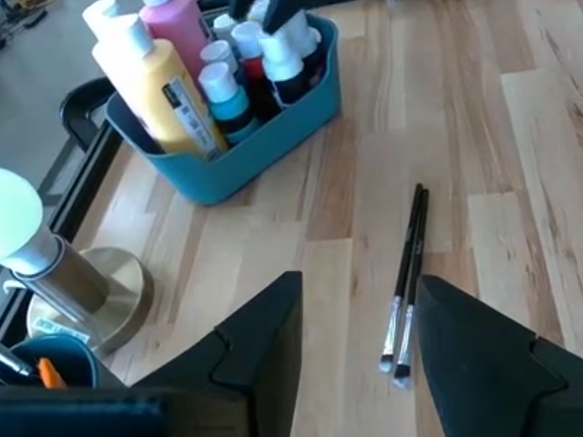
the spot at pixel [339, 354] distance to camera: 12.0 inches.
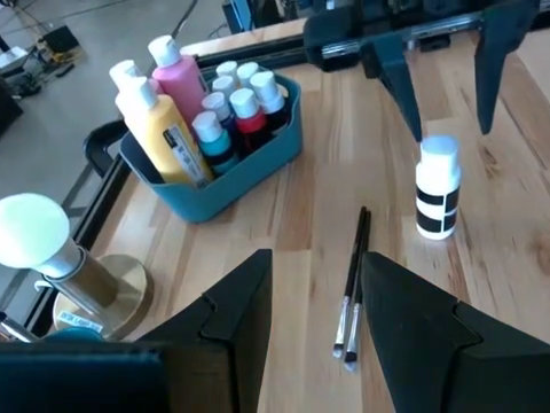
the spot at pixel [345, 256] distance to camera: 13.7 inches.
